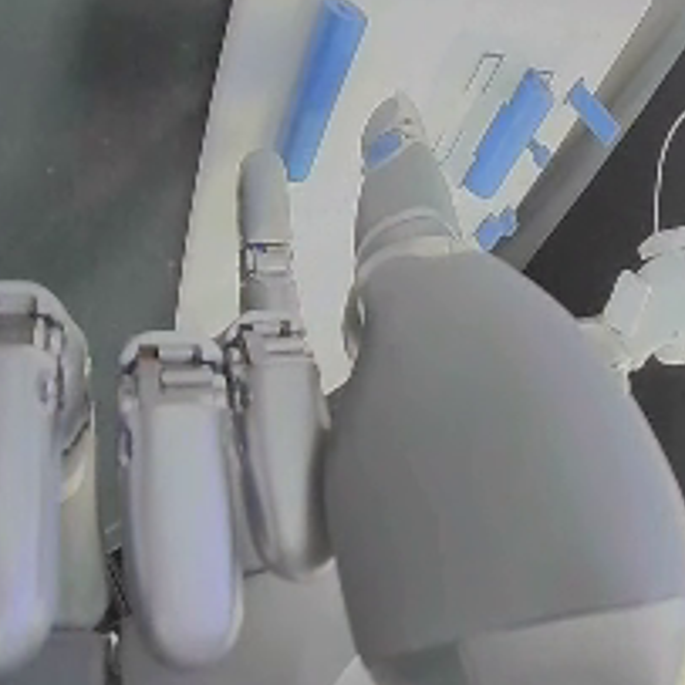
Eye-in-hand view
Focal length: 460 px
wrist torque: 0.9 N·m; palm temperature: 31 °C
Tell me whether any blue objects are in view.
Yes, there are several blue objects on the pale surface.
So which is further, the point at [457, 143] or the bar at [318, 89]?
The point at [457, 143], I'd say.
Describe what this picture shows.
A grey robotic hand with jointed fingers reaches over a pale surface holding several blue pieces, with dark areas on either side.
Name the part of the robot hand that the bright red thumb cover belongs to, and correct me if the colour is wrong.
The thumb cover is grey, not bright red, and it is part of the thumb.
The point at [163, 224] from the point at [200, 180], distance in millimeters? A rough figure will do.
Straight line: 20 millimeters.
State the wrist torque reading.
0.9 N·m
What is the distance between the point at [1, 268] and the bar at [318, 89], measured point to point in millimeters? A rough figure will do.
About 103 millimeters.
